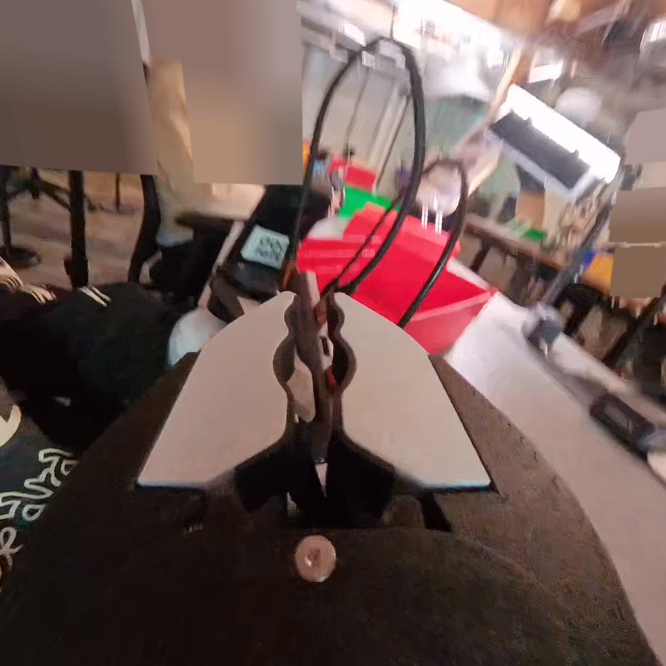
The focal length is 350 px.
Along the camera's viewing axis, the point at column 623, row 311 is 1.865 meters out.
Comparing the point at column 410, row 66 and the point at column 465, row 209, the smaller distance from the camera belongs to the point at column 410, row 66.
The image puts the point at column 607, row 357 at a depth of 1.533 meters.
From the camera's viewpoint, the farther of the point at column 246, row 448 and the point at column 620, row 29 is the point at column 620, row 29.
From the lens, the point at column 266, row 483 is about 0.072 meters away.
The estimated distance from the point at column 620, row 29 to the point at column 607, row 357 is 4.854 meters.
